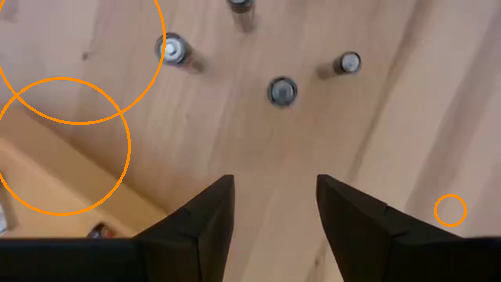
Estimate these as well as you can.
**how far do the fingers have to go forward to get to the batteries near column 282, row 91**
2.5 centimetres

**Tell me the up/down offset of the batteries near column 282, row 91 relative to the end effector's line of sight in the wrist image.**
Up by 3.7 centimetres

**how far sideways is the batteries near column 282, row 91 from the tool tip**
Right by 0.4 centimetres

